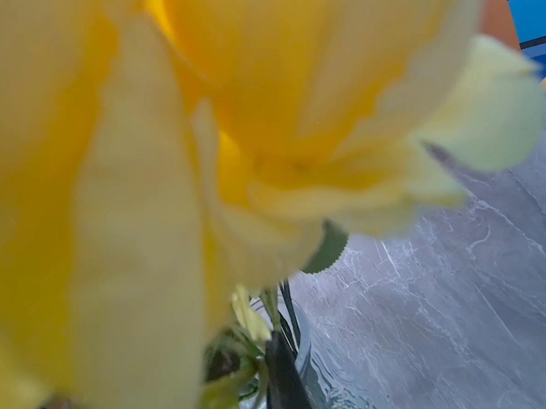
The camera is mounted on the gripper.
In camera coordinates, the spot at <503, 326> has a depth of 32.4 cm.
The spot at <400, 363> is at a depth of 35.4 cm.
In camera coordinates, the spot at <527, 399> has a depth of 28.3 cm.
From the lens, the spot at <427, 334> is about 35.7 cm away.
